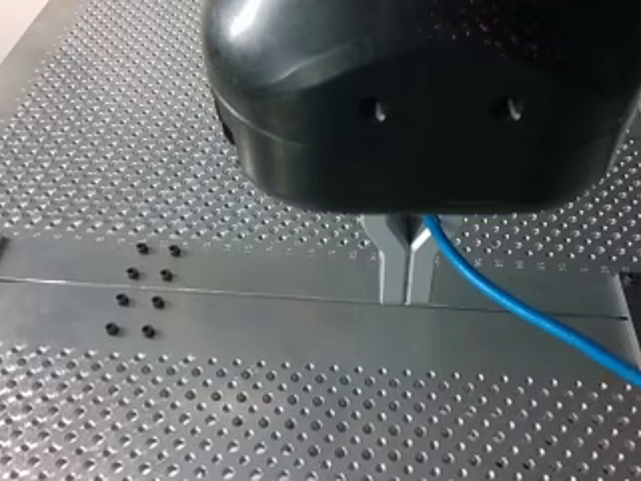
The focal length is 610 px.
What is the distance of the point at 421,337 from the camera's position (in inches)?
20.27

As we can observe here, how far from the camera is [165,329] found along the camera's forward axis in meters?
0.53

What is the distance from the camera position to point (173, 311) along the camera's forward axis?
21.17 inches

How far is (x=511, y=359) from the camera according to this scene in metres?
0.50

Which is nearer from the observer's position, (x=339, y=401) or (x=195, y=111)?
(x=339, y=401)

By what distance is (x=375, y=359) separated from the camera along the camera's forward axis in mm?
501

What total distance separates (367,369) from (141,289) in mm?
215

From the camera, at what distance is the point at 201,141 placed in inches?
27.23

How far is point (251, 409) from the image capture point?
0.48 m

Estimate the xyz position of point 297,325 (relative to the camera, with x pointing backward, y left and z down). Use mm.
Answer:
(-525, 20, 74)

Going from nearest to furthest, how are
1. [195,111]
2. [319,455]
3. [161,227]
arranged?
[319,455] → [161,227] → [195,111]

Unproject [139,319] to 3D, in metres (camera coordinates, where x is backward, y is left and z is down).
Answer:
(-0.532, 0.155, 0.068)

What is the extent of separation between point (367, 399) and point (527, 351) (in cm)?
14.5

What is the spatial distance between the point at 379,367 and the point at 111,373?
0.21m

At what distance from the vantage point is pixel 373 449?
45.0cm

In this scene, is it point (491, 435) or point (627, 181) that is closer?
point (491, 435)
